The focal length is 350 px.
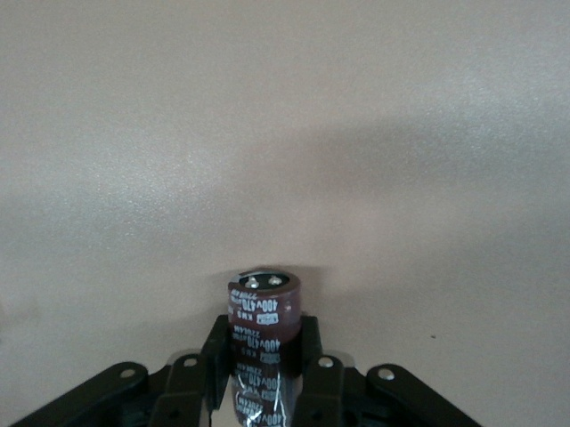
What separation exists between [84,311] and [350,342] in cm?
13.2

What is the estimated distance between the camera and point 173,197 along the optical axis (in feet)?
0.52

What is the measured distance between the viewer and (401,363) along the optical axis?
0.17 meters

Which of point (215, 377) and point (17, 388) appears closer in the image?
point (215, 377)

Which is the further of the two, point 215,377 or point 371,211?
point 371,211

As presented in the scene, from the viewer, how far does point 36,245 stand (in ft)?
0.55

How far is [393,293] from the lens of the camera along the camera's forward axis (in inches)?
6.30

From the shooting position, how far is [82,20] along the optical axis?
0.15m

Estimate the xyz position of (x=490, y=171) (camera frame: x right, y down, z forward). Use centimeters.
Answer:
(8.9, -2.0, 15.0)

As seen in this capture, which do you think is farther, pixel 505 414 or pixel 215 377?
pixel 505 414

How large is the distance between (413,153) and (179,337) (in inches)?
5.54

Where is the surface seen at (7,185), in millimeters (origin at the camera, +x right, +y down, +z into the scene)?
(-134, -15, 164)

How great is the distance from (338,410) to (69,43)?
0.18 m

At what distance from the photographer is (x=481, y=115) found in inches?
5.79

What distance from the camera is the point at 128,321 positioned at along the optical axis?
17.0cm

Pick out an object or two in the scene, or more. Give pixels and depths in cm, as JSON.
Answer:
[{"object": "capacitor", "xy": [263, 307], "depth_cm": 12.8}]

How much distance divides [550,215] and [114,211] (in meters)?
0.20

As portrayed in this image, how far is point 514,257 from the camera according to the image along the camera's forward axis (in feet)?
0.51
